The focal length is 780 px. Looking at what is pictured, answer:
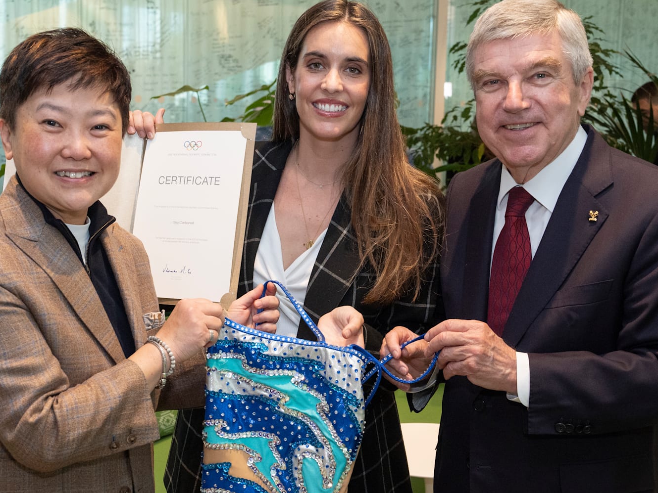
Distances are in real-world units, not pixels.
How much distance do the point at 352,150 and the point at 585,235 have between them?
63cm

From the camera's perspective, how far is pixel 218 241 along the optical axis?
5.94 feet

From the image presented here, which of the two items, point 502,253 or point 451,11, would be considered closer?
point 502,253

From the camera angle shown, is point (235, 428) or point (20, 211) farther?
point (235, 428)

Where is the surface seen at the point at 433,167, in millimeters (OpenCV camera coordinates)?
(1178, -897, 8962)

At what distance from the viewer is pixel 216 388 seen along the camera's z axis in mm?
1497

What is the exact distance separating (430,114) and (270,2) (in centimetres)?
238

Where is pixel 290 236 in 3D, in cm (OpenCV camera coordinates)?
(-9, -2, 188)

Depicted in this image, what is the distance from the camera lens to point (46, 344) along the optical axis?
1194 mm

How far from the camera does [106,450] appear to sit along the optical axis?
1215 mm

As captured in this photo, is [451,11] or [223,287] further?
[451,11]

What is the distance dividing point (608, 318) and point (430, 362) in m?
0.36

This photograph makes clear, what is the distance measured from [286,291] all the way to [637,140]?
12.3 ft

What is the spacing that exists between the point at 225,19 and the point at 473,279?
7.22 m

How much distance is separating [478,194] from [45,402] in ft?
3.51

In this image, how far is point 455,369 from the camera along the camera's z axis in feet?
4.92

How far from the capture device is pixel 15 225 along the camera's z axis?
4.07 feet

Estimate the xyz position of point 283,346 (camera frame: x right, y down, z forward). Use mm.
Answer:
(-87, 192, 1481)

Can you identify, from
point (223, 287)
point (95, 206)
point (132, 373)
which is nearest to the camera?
point (132, 373)

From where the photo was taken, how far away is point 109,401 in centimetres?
117

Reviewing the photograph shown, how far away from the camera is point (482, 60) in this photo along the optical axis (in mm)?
1655

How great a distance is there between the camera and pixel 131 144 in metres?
2.00

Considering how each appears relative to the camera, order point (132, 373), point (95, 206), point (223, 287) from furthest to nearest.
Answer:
point (223, 287) → point (95, 206) → point (132, 373)
